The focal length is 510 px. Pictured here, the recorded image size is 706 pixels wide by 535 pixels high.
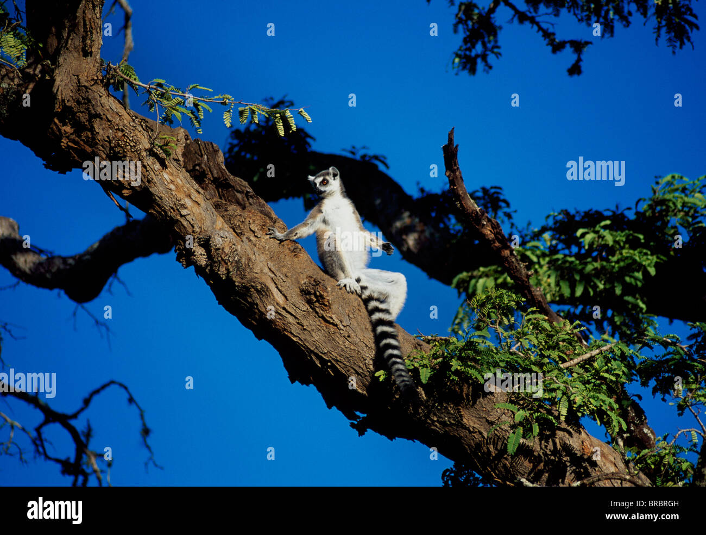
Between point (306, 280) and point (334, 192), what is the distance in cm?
216

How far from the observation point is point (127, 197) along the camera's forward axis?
456 cm

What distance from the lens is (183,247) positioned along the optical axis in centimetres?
446

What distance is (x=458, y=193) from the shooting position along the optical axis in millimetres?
5152

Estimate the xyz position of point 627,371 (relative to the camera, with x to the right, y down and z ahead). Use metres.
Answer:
(2.59, 0.97, 4.78)

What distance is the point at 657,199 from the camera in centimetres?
743

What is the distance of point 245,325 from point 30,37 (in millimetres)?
3079

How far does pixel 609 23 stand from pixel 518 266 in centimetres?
485

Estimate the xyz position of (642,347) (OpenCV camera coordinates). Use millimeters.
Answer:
(2877, 790, 5039)

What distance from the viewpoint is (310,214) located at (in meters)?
5.80

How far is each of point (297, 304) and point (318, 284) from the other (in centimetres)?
25

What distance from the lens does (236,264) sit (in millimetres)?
4355

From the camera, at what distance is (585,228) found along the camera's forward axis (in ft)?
24.2

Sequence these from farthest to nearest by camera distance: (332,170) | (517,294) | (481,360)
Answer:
1. (332,170)
2. (517,294)
3. (481,360)

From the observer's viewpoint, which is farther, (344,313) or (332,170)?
(332,170)

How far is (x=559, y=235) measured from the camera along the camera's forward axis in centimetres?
780

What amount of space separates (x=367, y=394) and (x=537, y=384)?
148 cm

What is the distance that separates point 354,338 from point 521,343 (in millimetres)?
1572

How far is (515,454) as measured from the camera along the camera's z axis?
14.1 ft

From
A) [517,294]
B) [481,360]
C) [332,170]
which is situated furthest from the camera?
[332,170]

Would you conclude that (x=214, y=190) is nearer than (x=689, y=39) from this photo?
Yes

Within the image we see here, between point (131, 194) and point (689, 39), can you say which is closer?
point (131, 194)
